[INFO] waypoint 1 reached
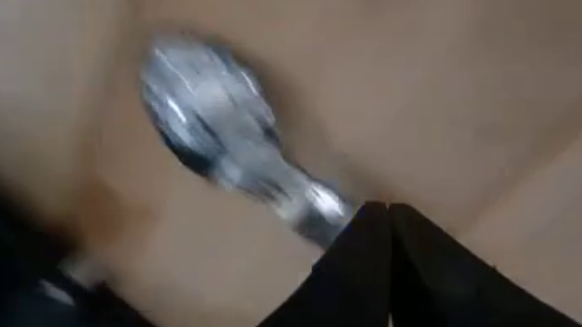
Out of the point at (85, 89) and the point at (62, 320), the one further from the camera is the point at (62, 320).
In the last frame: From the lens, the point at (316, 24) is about 16 cm away.
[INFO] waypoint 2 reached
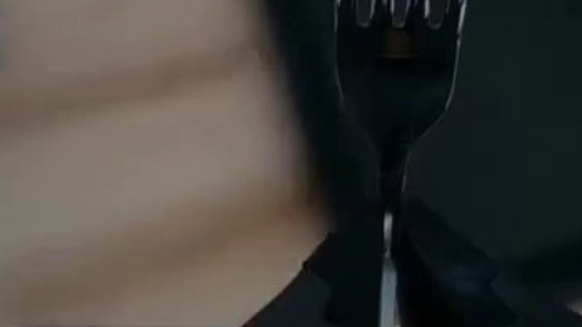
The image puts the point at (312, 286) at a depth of 7 cm.
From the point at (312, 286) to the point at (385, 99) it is 4 cm.
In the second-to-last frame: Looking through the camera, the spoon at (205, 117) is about 19 cm away.
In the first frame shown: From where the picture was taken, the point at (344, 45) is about 16 cm away.
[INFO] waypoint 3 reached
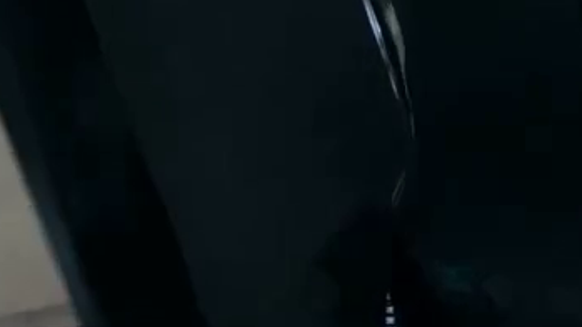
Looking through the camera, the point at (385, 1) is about 12 cm away.
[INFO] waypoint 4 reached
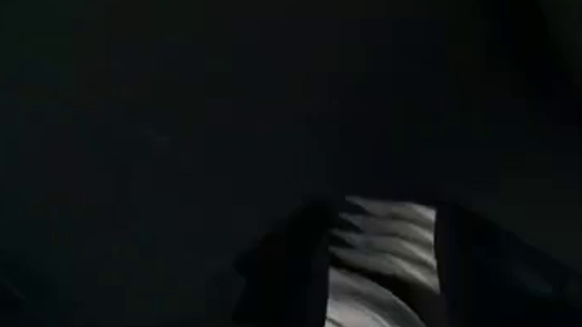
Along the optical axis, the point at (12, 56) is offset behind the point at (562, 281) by 10 cm.
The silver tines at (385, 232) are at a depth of 15 cm.
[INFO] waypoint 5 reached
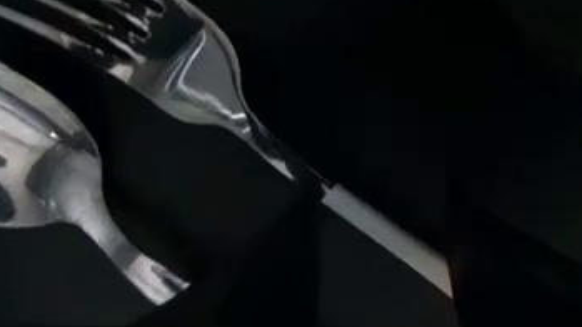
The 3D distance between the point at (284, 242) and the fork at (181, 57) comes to 4 cm.
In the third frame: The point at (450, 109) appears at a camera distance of 12 cm.
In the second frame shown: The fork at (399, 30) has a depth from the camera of 9 cm.
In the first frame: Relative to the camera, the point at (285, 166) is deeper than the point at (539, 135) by 4 cm.
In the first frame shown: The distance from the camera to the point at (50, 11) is 21 cm.
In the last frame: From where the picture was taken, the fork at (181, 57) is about 10 cm away.
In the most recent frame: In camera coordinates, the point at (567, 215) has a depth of 10 cm.
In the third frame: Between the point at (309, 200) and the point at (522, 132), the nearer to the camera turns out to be the point at (522, 132).
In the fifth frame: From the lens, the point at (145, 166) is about 11 cm away.
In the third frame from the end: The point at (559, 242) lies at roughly 12 cm from the camera.
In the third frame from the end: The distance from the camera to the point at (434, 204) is 12 cm.
